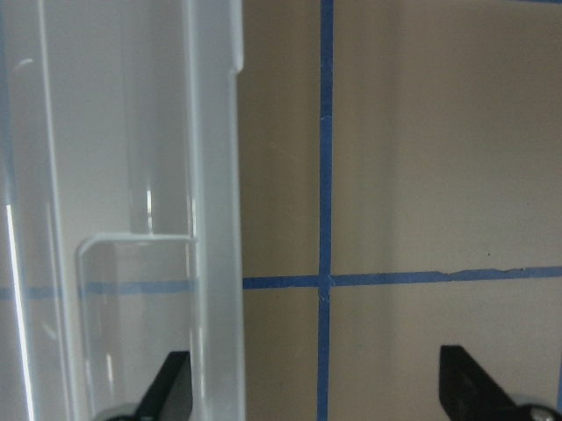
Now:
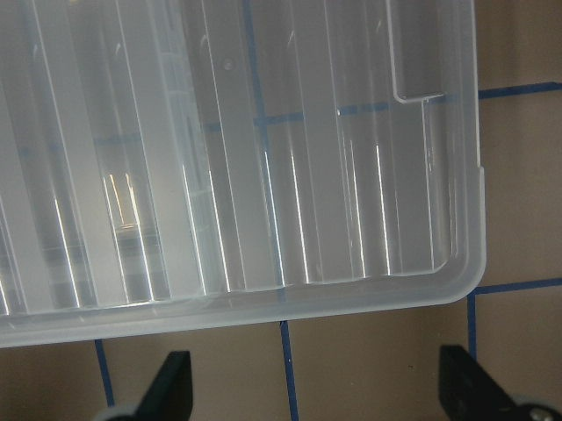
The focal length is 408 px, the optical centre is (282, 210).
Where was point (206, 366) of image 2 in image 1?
out of view
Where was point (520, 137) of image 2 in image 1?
[392, 336]
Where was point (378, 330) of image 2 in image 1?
out of view
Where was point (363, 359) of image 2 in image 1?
out of view
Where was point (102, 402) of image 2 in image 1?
out of view
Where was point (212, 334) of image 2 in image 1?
out of view
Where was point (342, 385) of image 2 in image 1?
out of view
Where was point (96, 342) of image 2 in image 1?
out of view
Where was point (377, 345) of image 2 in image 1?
out of view
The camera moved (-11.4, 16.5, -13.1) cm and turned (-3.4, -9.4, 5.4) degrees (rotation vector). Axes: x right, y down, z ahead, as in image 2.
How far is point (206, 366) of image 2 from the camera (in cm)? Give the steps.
Same point in image 1: out of view, so can't triangulate
Depth by eye: about 54.0 cm
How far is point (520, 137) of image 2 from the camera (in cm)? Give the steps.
Same point in image 1: (392, 336)
Lens distortion: small
Without the rotation = (392, 336) rotated by (3.4, 9.4, -5.4) degrees = (476, 302)
Disparity in y = 302 - 137 = 165 px
Pixels from centre = 302 - 210 = 92 px
Depth = (focal length * move down - pixels from centre * move ahead) / disparity = (408 * 16.5 - 92 * (-13.1)) / 165 = (6732 - (-1205.2)) / 165 = 7937.2 / 165 = 48.1 cm
